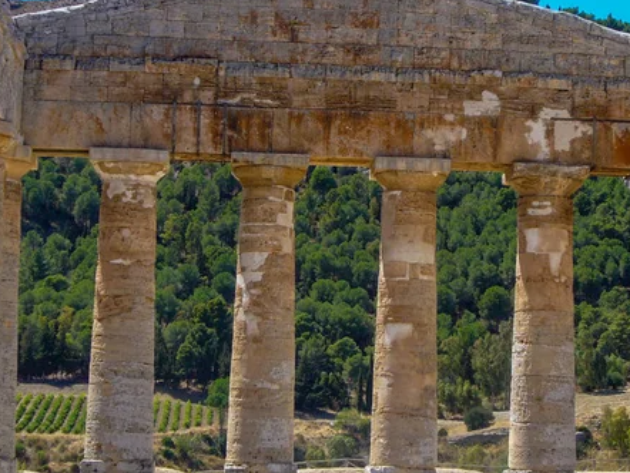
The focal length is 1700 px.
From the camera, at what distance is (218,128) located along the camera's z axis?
35.3 m

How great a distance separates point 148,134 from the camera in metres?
35.3

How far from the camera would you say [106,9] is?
116 ft

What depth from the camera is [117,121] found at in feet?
116

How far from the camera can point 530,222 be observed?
35.8 meters

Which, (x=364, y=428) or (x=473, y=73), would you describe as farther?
(x=364, y=428)

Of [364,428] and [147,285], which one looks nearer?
[147,285]

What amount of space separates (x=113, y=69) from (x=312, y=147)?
175 inches

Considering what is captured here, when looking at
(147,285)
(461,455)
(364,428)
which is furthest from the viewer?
(364,428)

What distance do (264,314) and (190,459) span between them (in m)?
42.3

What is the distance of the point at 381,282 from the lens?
35.7 meters

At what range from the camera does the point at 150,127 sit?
3529cm

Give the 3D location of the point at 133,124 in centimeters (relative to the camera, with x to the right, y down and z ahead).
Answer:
(-377, -232, 3526)

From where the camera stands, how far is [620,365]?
3045 inches

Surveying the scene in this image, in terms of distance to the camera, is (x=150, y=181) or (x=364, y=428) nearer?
(x=150, y=181)

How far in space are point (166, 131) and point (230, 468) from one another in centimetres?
705

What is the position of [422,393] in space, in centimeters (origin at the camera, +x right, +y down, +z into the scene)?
(221, 323, 3484)

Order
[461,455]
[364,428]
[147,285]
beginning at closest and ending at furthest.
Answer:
[147,285] → [461,455] → [364,428]

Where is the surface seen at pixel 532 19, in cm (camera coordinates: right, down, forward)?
(458, -458, 3569)

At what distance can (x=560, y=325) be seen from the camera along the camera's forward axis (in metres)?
35.2

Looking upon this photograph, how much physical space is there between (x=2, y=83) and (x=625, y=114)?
1297cm

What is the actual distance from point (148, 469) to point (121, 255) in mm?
4376

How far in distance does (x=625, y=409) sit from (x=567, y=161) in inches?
1320
